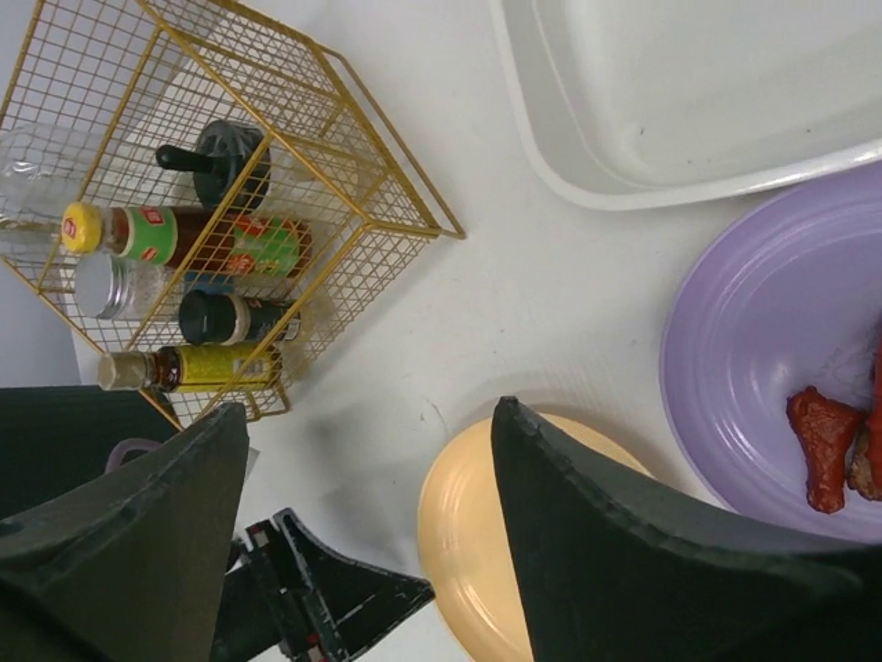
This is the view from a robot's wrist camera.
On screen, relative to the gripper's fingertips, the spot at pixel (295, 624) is lower.
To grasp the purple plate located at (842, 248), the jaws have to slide right.
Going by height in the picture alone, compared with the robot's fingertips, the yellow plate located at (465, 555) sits lower.
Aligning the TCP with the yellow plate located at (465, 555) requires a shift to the right.
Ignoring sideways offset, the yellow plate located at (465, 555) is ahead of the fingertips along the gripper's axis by 0.078 m.
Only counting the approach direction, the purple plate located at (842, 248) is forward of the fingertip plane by 0.139 m.
